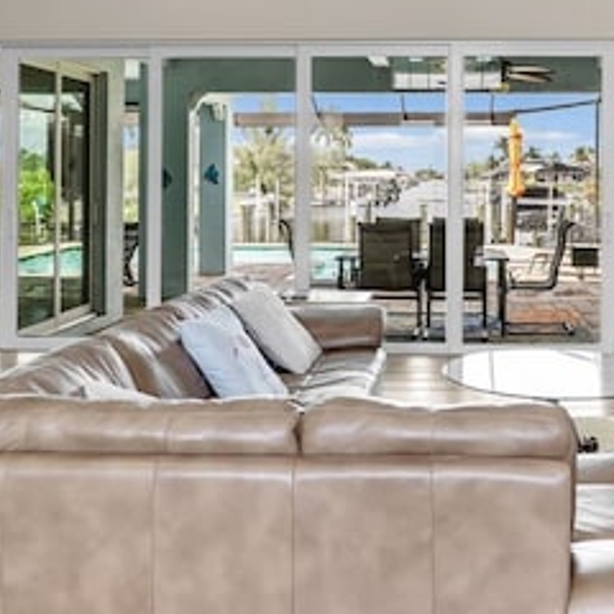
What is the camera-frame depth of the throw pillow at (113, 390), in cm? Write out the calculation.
Edges: (80, 391), (152, 396)
Real size parallel to the image plane ≈ 17.9 cm
Size in the image = √((152 − 80)² + (396 − 391)²) = 72 px
Focal length ≈ 970 px
Depth = focal length × real size ÷ size in the image = 970 × 17.9 ÷ 72 = 241.2 cm
